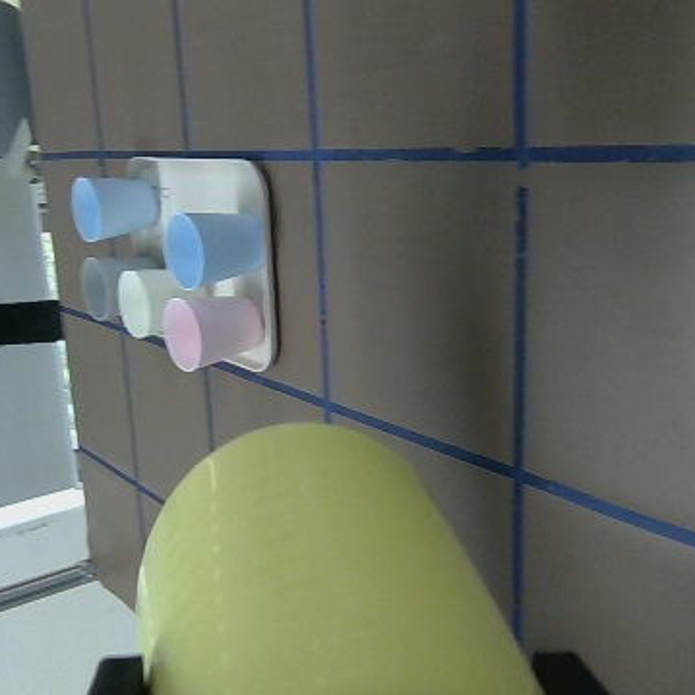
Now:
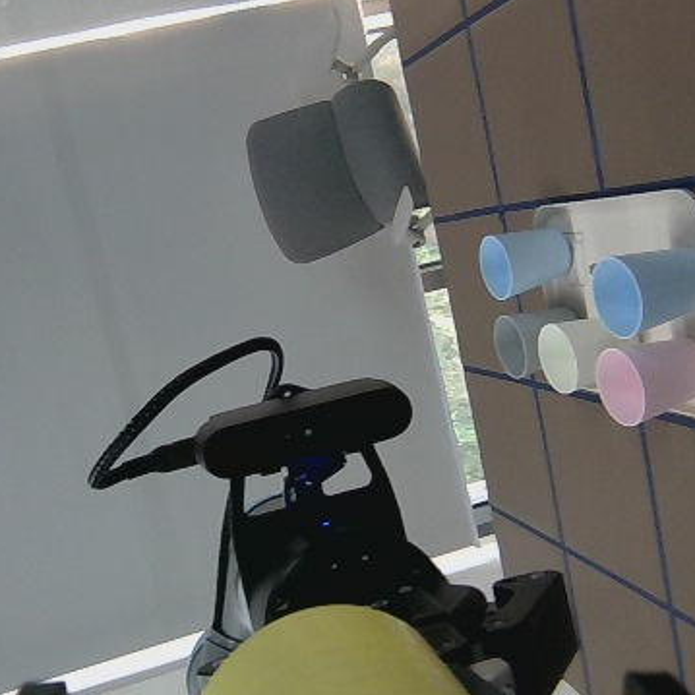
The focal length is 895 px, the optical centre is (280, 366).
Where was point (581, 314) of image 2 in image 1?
[161, 265]
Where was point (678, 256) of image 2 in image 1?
[240, 221]
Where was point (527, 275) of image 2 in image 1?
[117, 222]
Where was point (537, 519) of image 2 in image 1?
[117, 459]
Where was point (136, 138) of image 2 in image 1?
out of view
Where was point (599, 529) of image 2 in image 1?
[167, 468]
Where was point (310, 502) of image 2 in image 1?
moved
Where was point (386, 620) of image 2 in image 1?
moved
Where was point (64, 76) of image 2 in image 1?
out of view
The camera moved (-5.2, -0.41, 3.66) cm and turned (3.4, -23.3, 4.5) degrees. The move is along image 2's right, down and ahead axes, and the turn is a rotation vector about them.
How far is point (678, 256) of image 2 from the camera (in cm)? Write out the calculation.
Same point in image 1: (240, 221)
Lens distortion: small
Without the rotation = (240, 221) rotated by (-3.4, 23.3, -4.5) degrees = (607, 257)
Disparity in x = 607 - 678 = -71 px
Pixels from centre = 607 - 280 = 327 px
Depth = (focal length * move right - pixels from centre * move ahead) / disparity = (895 * (-5.2) - 327 * 3.66) / (-71) = (-4654 - 1196.82) / (-71) = -5850.82 / (-71) = 82.4 cm
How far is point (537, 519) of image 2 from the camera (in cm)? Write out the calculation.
Same point in image 1: (117, 459)
Lens distortion: small
Without the rotation = (117, 459) rotated by (-3.4, 23.3, -4.5) degrees = (496, 513)
Disparity in x = 496 - 537 = -41 px
Pixels from centre = 496 - 280 = 216 px
Depth = (focal length * move right - pixels from centre * move ahead) / disparity = (895 * (-5.2) - 216 * 3.66) / (-41) = (-4654 - 790.56) / (-41) = -5444.56 / (-41) = 132.8 cm
